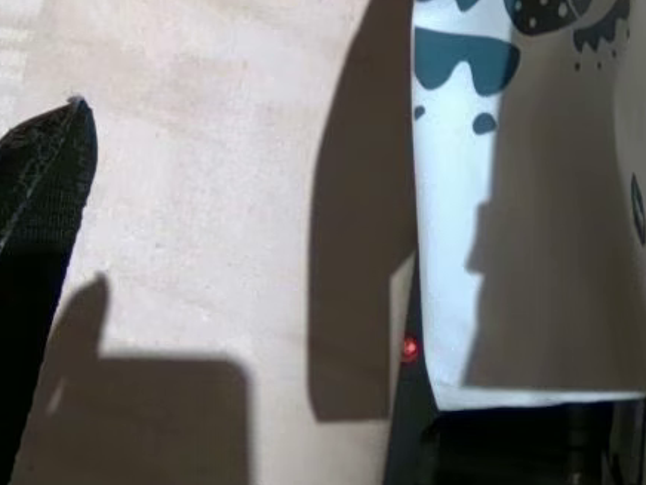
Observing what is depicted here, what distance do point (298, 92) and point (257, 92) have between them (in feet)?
0.042

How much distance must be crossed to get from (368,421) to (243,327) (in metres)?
0.046

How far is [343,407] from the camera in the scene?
11.27 inches

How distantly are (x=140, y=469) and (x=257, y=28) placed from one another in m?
0.134

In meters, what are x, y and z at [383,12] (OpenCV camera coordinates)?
(0.020, -0.074, 0.307)

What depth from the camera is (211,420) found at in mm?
277

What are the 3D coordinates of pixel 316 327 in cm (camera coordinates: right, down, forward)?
(-0.2, 2.5, 28.7)

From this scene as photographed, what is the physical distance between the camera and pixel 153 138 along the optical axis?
0.936 ft

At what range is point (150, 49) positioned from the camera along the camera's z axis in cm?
28.9

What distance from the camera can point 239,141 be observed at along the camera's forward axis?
0.953 feet

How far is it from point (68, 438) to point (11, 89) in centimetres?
9.9

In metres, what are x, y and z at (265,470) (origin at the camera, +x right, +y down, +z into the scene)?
(-0.016, 0.064, 0.278)

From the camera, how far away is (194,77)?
291 mm

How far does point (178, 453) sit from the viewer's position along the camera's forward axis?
274mm

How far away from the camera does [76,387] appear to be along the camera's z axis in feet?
0.887

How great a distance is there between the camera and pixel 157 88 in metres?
0.288

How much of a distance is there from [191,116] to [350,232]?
0.059m
